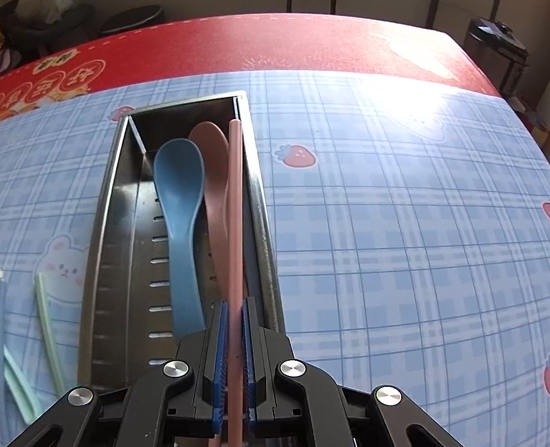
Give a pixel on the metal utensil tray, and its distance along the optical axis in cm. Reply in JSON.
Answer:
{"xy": [101, 231], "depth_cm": 14.5}

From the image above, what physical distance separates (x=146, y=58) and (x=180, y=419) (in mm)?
403

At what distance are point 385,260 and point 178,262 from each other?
125mm

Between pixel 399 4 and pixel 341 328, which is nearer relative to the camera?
pixel 341 328

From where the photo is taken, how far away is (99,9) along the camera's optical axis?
2.675 ft

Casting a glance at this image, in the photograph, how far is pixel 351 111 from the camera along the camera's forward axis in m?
0.260

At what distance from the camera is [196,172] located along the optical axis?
0.194m

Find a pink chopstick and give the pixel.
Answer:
(234,216)

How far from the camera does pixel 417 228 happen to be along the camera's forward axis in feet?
0.642

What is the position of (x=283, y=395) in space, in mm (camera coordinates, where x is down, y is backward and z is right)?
(45, -71, 3)

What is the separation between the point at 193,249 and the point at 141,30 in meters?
0.436

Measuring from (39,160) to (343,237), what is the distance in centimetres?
28.7

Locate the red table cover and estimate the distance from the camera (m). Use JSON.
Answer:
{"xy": [288, 44], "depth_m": 0.339}

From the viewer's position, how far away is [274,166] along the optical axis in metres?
0.222

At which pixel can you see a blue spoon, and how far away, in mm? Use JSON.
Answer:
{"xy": [180, 206], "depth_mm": 185}

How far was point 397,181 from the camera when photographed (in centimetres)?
21.7

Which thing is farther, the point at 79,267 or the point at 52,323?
the point at 79,267

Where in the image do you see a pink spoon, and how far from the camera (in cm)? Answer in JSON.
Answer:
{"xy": [212, 167], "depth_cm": 19.4}

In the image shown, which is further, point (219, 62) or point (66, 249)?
point (219, 62)

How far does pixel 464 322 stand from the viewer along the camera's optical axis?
160 mm

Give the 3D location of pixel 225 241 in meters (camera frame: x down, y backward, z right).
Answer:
(0.010, -0.163, -0.026)

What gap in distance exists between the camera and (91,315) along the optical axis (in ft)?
0.394
